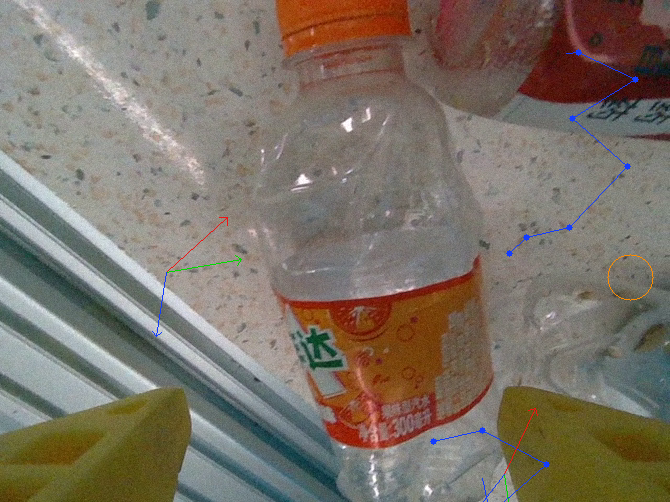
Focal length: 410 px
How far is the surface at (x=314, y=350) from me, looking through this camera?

~10.1 centimetres

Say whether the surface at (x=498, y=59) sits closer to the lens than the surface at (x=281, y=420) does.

yes

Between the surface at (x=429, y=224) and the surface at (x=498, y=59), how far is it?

~3.6 centimetres

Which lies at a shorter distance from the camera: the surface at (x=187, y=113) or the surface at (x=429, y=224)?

the surface at (x=429, y=224)

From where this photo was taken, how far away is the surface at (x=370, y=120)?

~8.9 centimetres

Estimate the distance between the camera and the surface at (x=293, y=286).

~9.7 centimetres

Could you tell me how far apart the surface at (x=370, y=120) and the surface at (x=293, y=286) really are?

~4.2 centimetres

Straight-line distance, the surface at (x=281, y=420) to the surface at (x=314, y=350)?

~9.4 centimetres

